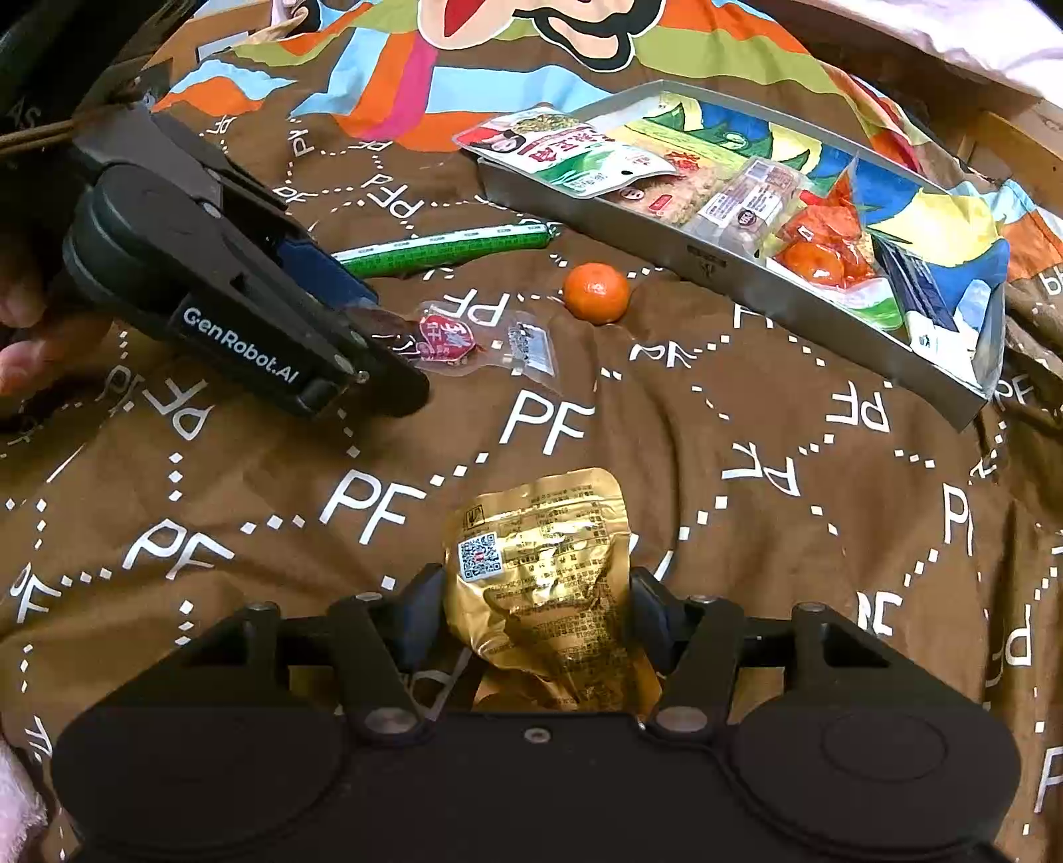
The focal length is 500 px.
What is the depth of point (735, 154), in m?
0.345
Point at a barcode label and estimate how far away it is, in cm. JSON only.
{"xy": [478, 555], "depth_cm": 13.0}
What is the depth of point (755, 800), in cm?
4.0
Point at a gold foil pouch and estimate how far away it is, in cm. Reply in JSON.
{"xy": [537, 555], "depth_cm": 12.7}
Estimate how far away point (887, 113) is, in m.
0.337
